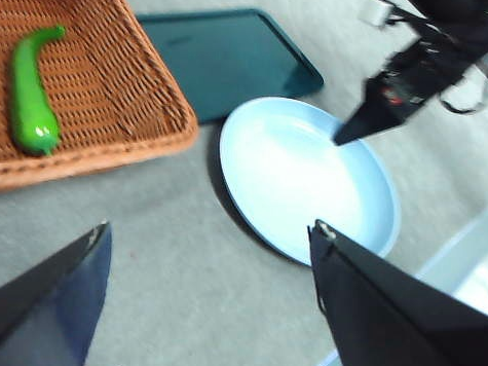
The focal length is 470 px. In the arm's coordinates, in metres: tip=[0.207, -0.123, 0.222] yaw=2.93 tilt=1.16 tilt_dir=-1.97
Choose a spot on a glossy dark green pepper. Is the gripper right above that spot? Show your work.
Glossy dark green pepper: at (33, 96)
Going straight down, the gripper lands: below the picture
Gap right in the picture ≈ -0.079 m
Gap up in the picture ≈ 0.199 m
Picture right, in the arm's axes = (cos(yaw), sin(yaw)) = (cos(2.93), sin(2.93)) = (-0.978, 0.210)
Picture up, in the arm's axes = (-sin(yaw), cos(yaw)) = (-0.210, -0.978)
Move = gap right × picture right + gap up × picture up = -0.079 × (-0.978, 0.210) + 0.199 × (-0.210, -0.978) = (0.035, -0.211) m
Goal = tip + move = (0.207, -0.123) + (0.035, -0.211) = (0.242, -0.334) m
Distance to move = √(0.035² + (-0.211)²) = 0.214 m
Lined up (within 0.02 m)? 0.214 ≥ 0.02, so no
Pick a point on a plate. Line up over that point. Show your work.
Plate: at (296, 179)
Going straight down, the gripper lands: below the picture
Gap right in the picture ≈ 0.188 m
Gap up in the picture ≈ 0.244 m
Picture right, in the arm's axes = (cos(yaw), sin(yaw)) = (cos(2.93), sin(2.93)) = (-0.978, 0.210)
Picture up, in the arm's axes = (-sin(yaw), cos(yaw)) = (-0.210, -0.978)
Move = gap right × picture right + gap up × picture up = 0.188 × (-0.978, 0.210) + 0.244 × (-0.210, -0.978) = (-0.235, -0.199) m
Goal = tip + move = (0.207, -0.123) + (-0.235, -0.199) = (-0.028, -0.322) m
Distance to move = √((-0.235)² + (-0.199)²) = 0.308 m
Lined up to begin with (within 0.02 m)? 0.308 ≥ 0.02, so no
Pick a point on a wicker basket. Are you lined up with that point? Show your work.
Wicker basket: at (61, 157)
Going straight down, the gripper lands: below the picture
Gap right in the picture ≈ -0.047 m
Gap up in the picture ≈ 0.132 m
Picture right, in the arm's axes = (cos(yaw), sin(yaw)) = (cos(2.93), sin(2.93)) = (-0.978, 0.210)
Picture up, in the arm's axes = (-sin(yaw), cos(yaw)) = (-0.210, -0.978)
Move = gap right × picture right + gap up × picture up = -0.047 × (-0.978, 0.210) + 0.132 × (-0.210, -0.978) = (0.018, -0.139) m
Goal = tip + move = (0.207, -0.123) + (0.018, -0.139) = (0.225, -0.262) m
Distance to move = √(0.018² + (-0.139)²) = 0.140 m
Lined up (within 0.02 m)? 0.140 ≥ 0.02, so no
